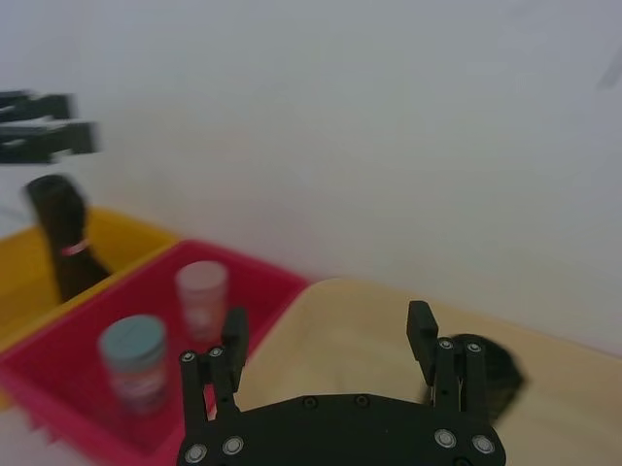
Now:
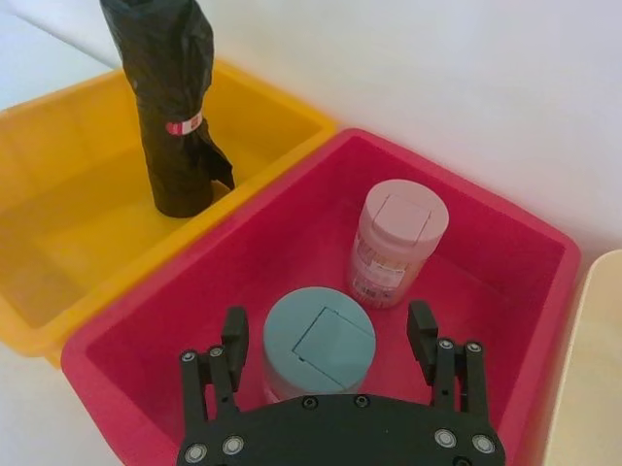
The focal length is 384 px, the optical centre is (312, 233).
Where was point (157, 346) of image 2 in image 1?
[50, 373]
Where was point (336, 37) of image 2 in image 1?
[172, 190]
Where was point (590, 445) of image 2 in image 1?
hidden
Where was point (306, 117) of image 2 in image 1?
[160, 236]
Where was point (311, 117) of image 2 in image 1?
[163, 236]
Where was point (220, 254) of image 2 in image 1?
[92, 314]
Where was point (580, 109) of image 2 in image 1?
[288, 211]
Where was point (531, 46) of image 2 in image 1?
[256, 185]
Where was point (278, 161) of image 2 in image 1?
[135, 262]
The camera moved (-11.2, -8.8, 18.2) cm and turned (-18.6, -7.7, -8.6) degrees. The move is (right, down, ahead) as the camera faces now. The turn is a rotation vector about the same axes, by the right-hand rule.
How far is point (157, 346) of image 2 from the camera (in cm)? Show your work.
Same point in image 1: (50, 373)
Lens distortion: small
Without the rotation = (50, 373) rotated by (18.6, 7.7, 8.6) degrees = (122, 206)
Shift in y = 206 - 346 = -140 px
Pixels from centre = 206 - 233 = -27 px
Depth = (focal length × move down - pixels from centre × move ahead) / shift = (384 × (-8.8) - (-27) × 18.2) / (-140) = (-3379.2 - (-491.4)) / (-140) = -2887.8 / (-140) = 20.6 cm
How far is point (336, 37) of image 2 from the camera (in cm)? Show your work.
Same point in image 1: (172, 190)
Lens distortion: small
Without the rotation = (172, 190) rotated by (18.6, 7.7, 8.6) degrees = (235, 40)
Shift in x = 235 - 336 = -101 px
Pixels from centre = 235 - 312 = -77 px
Depth = (focal length × move right - pixels from centre × move ahead) / shift = (384 × (-11.2) - (-77) × 18.2) / (-101) = (-4300.8 - (-1401.4)) / (-101) = -2899.4 / (-101) = 28.7 cm
